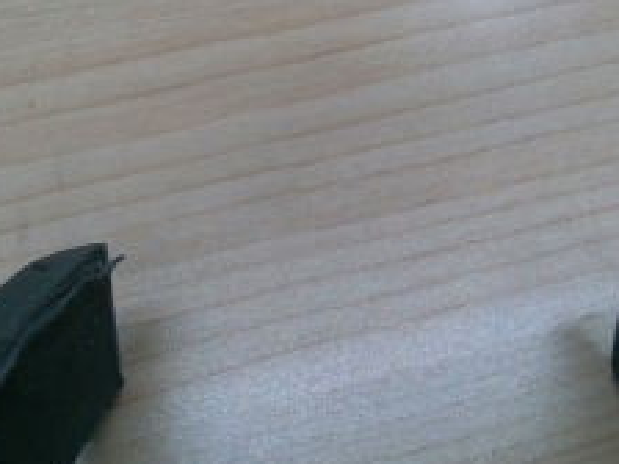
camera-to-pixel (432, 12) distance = 14.5 cm
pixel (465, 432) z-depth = 10.2 cm
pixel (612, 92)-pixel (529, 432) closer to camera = pixel (529, 432)
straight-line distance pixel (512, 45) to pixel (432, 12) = 2.0 cm
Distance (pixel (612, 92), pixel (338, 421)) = 9.5 cm
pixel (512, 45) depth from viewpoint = 14.0 cm
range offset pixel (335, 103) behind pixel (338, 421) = 3.0 cm
